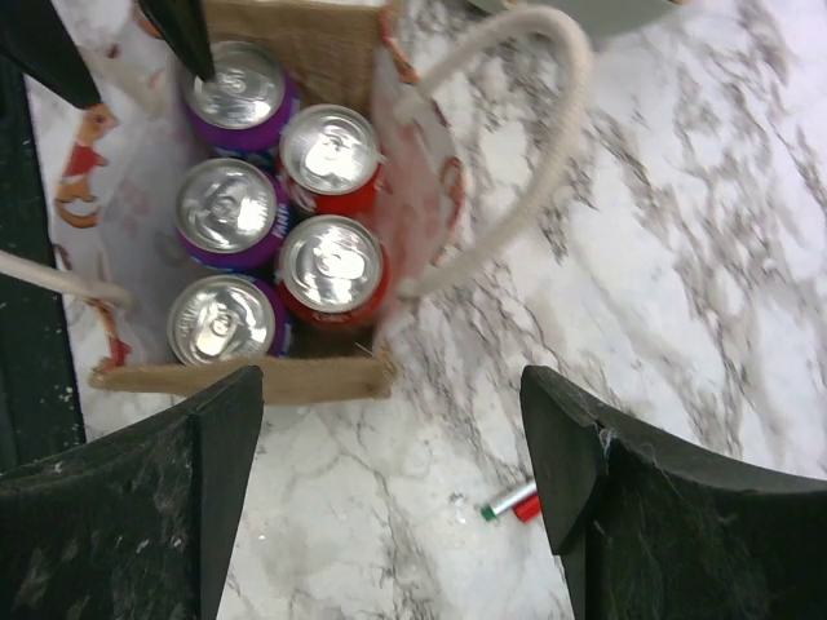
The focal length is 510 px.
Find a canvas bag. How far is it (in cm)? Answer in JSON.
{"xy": [119, 248], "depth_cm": 27.0}
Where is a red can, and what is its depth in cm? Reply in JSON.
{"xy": [328, 171], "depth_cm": 28.1}
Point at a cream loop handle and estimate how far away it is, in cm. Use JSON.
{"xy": [540, 20], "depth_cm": 19.6}
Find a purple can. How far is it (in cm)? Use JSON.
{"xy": [242, 109], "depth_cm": 28.3}
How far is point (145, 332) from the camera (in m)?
0.257
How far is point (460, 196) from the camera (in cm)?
26.2
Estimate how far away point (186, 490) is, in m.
0.094
